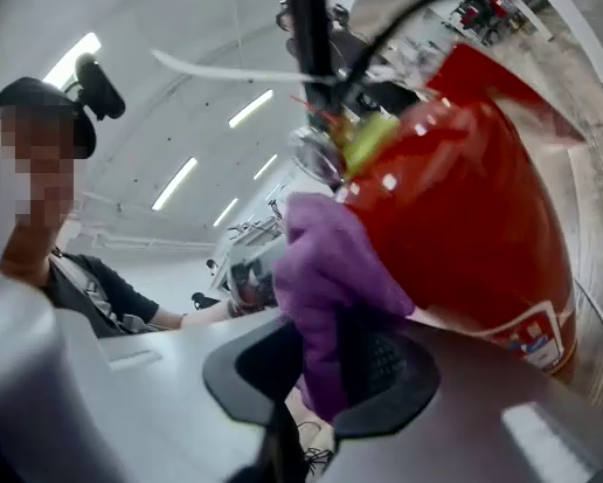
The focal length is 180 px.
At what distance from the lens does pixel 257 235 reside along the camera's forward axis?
1.52 metres

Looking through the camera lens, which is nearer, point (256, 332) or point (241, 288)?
point (256, 332)

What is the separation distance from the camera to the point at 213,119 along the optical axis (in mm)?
3212

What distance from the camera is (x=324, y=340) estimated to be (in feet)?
0.30

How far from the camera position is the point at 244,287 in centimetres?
23.2

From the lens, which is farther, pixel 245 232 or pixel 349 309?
pixel 245 232

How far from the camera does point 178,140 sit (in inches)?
114.62

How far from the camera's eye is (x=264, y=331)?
76 millimetres

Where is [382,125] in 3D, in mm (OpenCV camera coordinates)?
(40, -58, 72)

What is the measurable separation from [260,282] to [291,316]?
13.2 cm

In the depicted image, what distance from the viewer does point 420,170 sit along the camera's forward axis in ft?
0.19

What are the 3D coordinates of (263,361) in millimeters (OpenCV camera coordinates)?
(-18, 53, 72)

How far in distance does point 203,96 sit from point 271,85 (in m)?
1.74

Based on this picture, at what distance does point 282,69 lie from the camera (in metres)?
2.96

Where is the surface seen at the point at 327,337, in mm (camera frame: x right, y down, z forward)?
(13, 52, 91)

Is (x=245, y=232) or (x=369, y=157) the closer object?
(x=369, y=157)

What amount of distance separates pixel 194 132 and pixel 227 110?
2.956ft

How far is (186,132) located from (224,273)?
3.38 metres

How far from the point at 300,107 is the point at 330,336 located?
6.37m

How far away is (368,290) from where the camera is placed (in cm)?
8.6

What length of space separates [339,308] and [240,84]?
4561 mm

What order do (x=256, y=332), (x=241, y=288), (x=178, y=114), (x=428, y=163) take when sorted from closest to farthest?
(x=428, y=163) → (x=256, y=332) → (x=241, y=288) → (x=178, y=114)

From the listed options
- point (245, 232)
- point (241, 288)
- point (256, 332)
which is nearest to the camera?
point (256, 332)
